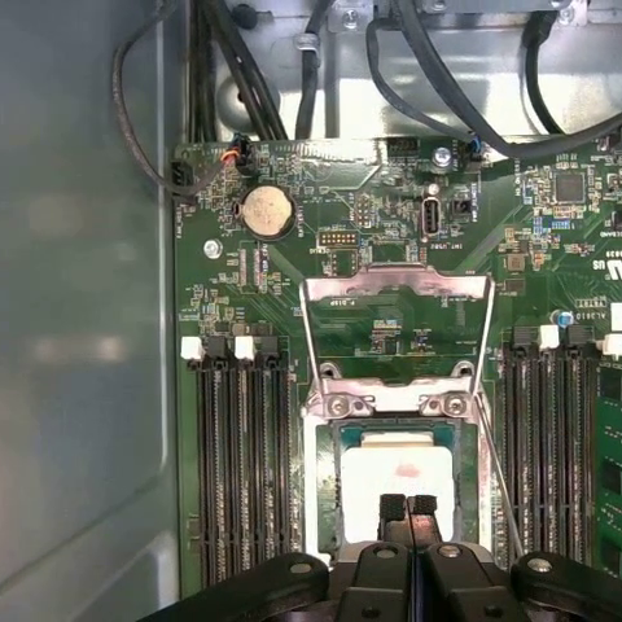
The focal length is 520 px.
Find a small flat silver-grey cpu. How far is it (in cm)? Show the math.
Pixel: (394, 473)
Edge pixels: (339, 489), (453, 483)
Size in the image = √((453 − 339)² + (489 − 483)²) = 114 px
True size ≈ 4.5 cm
Depth = focal length × true size / size in the image = 520 × 4.5 / 114 = 20.5 cm
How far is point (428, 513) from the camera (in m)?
0.148
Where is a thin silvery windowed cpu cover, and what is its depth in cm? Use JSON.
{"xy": [394, 275], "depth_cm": 15.9}
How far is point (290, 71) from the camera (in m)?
0.228
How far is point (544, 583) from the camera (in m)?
0.100
